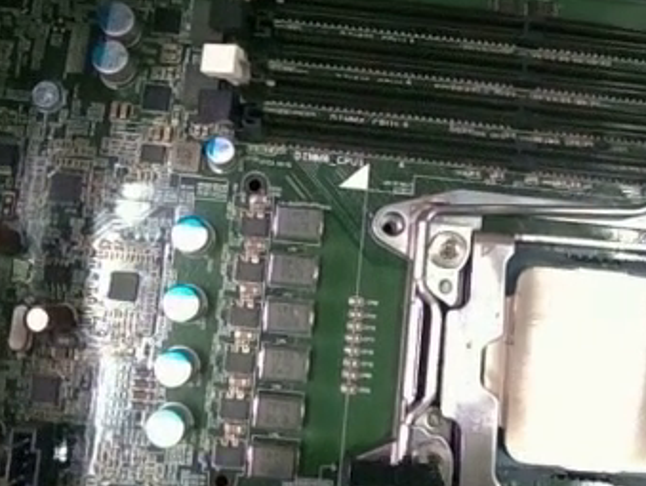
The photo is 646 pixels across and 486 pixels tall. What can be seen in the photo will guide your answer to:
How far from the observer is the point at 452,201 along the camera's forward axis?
0.18m

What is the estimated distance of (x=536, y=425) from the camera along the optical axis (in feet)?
0.55

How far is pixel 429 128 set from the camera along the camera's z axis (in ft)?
0.59

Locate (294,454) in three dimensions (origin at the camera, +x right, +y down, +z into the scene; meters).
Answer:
(-0.006, 0.046, 0.168)

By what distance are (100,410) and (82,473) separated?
0.01 metres

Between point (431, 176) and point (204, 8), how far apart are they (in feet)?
0.22

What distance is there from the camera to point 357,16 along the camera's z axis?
179mm

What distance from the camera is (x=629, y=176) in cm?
17.8

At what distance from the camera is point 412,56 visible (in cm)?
17.9

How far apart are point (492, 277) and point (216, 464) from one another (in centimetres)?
7.5

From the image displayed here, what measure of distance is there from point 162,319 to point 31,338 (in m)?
0.03

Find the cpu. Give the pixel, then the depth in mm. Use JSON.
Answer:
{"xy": [597, 368], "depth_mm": 167}

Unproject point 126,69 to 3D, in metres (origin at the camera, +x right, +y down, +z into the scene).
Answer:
(-0.045, -0.040, 0.173)

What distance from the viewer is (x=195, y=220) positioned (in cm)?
16.7

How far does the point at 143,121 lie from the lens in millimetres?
178

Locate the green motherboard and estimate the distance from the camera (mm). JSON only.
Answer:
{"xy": [80, 368], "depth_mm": 173}
